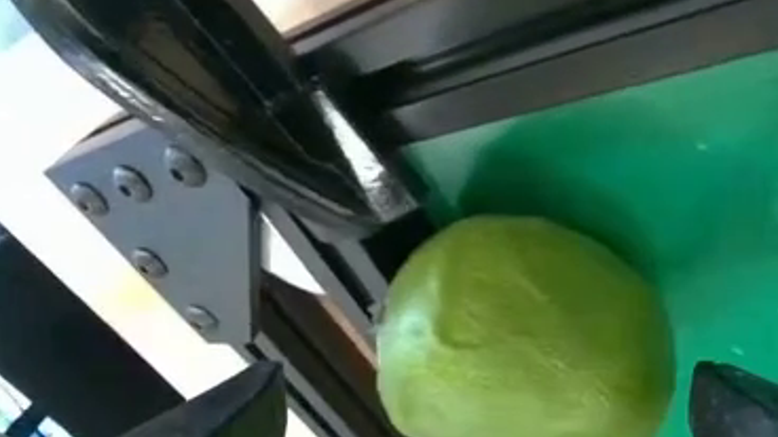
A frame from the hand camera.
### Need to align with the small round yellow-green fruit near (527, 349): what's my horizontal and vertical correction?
0.5cm right; 0.9cm up.

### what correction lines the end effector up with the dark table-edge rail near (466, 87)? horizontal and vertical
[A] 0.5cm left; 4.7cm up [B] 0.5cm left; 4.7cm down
A

